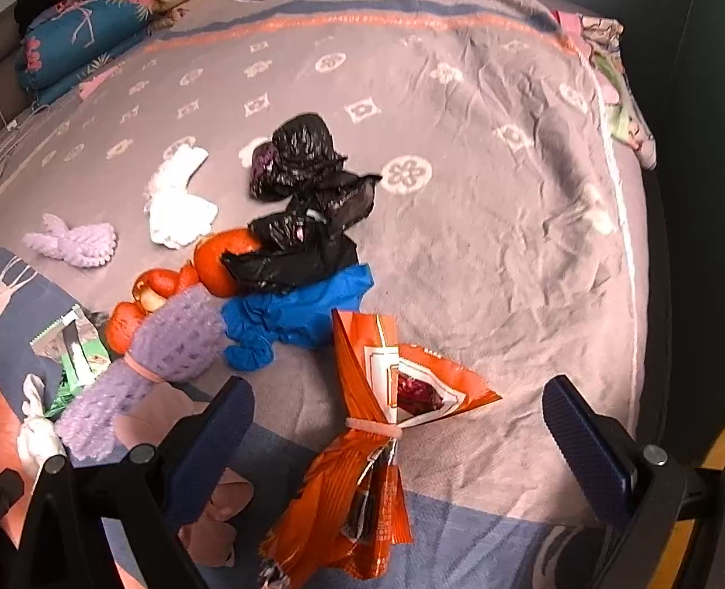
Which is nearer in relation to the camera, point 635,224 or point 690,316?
point 635,224

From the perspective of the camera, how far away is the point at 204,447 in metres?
0.083

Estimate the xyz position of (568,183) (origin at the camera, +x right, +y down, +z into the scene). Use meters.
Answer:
(0.167, -0.090, 0.250)

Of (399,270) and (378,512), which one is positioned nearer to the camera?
(378,512)

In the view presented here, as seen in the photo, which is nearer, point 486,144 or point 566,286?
point 566,286

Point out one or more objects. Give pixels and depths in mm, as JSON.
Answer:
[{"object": "blue bag", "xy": [292, 318], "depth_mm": 187}, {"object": "tied orange snack bag", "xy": [380, 423], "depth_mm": 144}]

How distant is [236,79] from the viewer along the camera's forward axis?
1.505 feet

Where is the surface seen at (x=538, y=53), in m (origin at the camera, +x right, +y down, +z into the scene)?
(0.222, -0.313, 0.347)

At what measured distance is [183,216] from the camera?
0.268 m

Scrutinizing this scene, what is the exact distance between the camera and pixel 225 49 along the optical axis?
0.556m

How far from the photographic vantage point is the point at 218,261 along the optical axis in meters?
0.224

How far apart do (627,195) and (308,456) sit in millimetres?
345

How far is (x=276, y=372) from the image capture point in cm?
20.0

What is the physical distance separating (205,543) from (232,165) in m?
0.328

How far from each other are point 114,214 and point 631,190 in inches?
21.66

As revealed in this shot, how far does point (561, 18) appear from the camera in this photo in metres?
0.478

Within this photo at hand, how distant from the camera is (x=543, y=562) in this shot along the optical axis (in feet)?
0.398

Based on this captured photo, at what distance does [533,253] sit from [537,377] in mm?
91
